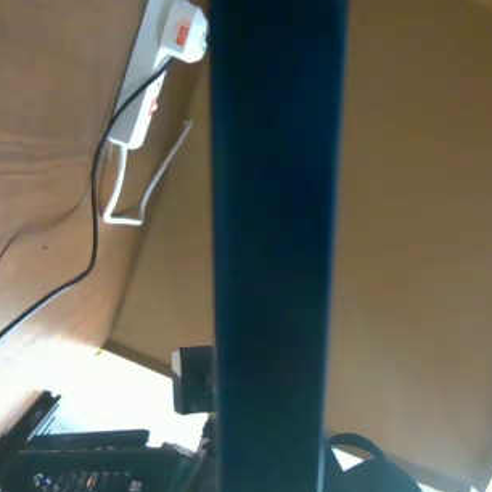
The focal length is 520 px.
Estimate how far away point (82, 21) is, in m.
0.38
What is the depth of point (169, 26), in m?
0.49
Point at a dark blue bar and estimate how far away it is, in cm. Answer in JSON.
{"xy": [277, 15], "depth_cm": 5.0}
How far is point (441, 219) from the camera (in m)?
0.92
